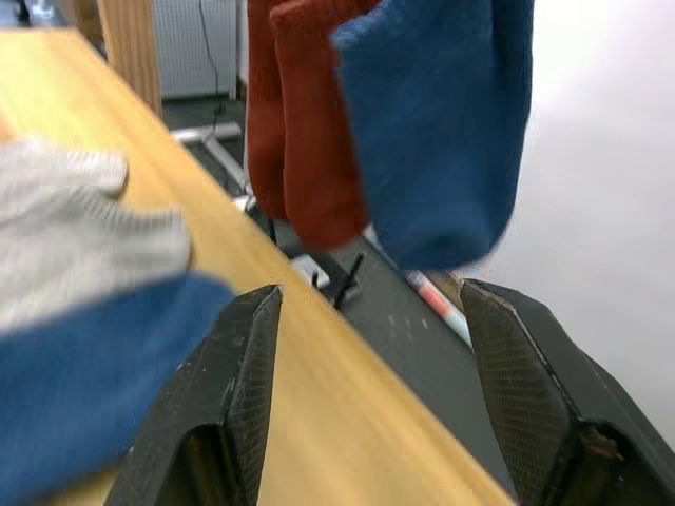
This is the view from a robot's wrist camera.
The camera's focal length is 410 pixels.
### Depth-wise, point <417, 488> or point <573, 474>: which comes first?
point <573, 474>

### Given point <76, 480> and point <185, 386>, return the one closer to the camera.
point <185, 386>

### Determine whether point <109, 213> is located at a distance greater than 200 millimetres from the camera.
yes

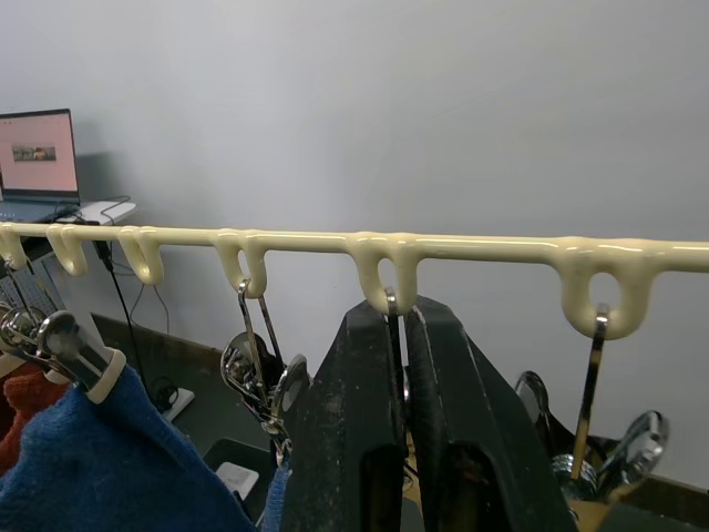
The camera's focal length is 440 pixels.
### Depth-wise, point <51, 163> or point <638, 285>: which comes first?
point <638, 285>

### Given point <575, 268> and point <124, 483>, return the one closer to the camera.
point <575, 268>

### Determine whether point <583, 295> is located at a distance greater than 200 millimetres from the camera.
no

